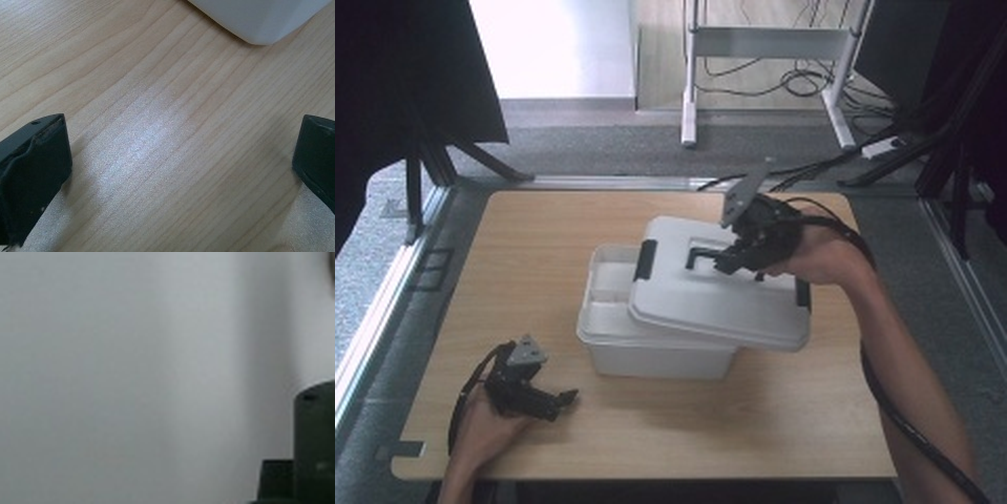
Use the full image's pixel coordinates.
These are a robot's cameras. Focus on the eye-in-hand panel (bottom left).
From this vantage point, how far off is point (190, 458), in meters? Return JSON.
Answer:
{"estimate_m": 0.152}
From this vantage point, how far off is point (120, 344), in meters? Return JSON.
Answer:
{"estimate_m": 0.162}
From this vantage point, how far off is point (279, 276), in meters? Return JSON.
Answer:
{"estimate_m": 0.163}
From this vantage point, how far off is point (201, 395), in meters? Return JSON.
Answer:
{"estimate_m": 0.158}
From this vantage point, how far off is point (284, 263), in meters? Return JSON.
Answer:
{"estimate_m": 0.164}
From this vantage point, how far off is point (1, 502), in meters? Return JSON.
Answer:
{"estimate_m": 0.149}
